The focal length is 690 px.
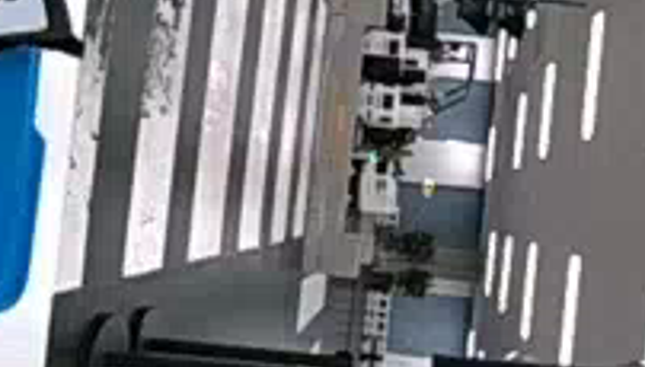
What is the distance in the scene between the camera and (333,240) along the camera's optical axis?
23.962 ft

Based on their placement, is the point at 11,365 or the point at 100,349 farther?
the point at 100,349

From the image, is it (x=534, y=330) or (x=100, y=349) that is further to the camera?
(x=534, y=330)

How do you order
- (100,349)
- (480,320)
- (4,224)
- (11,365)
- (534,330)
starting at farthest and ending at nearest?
(480,320) → (534,330) → (100,349) → (11,365) → (4,224)

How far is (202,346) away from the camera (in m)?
2.830

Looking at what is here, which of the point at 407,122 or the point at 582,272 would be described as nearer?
the point at 582,272

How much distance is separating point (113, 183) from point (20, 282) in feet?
6.848

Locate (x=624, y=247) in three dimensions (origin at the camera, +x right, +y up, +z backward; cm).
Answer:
(223.9, -47.4, -490.0)

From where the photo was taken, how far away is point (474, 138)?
10594mm

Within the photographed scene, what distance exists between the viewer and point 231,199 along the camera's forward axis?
398.3cm

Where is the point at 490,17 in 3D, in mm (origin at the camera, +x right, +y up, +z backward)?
(1815, 1791, -7302)

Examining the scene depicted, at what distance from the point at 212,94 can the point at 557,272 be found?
4.735 m

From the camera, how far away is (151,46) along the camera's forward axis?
8.900ft

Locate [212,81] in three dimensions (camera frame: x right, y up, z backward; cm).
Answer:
(-52.1, 49.6, -344.2)

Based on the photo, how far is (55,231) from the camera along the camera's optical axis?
26.42 inches

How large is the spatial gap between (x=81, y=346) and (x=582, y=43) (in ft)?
19.326

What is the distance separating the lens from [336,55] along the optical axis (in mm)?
7113

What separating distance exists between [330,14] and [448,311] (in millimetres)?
5711

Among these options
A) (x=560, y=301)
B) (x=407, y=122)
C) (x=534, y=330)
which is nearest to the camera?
(x=560, y=301)

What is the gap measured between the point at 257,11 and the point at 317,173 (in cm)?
313.8

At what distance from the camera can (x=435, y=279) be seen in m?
10.771

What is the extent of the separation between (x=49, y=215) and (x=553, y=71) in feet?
26.792

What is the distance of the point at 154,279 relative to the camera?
297.6 cm
